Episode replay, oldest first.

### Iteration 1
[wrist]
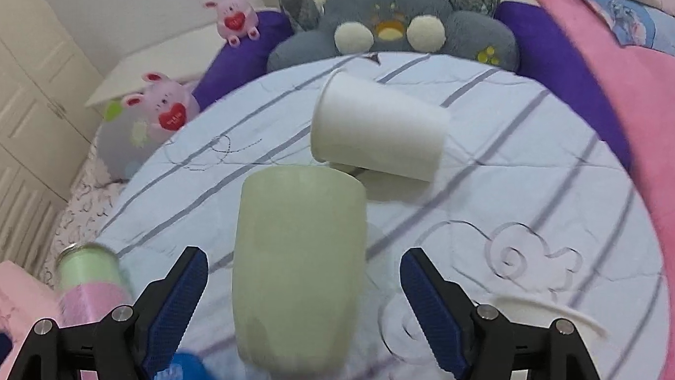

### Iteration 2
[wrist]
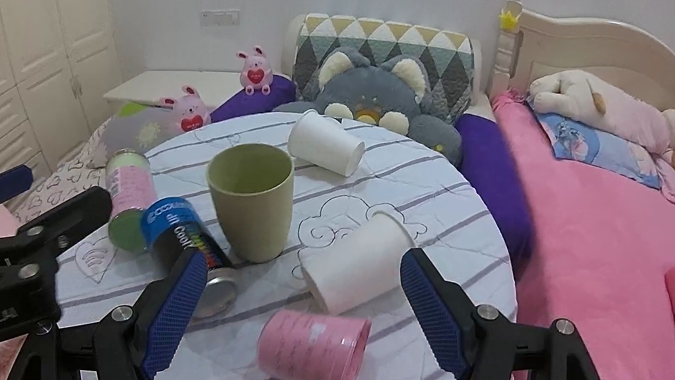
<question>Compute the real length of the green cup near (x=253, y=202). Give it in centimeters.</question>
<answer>A ruler laid along the green cup near (x=253, y=202) would read about 12.0 cm.</answer>
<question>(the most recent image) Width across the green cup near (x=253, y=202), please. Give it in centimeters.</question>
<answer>Side to side, the width of the green cup near (x=253, y=202) is about 7.0 cm.</answer>
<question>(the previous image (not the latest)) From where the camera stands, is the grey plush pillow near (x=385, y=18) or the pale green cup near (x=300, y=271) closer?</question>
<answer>Checking the grey plush pillow near (x=385, y=18) against the pale green cup near (x=300, y=271), the one with less depth is the pale green cup.</answer>
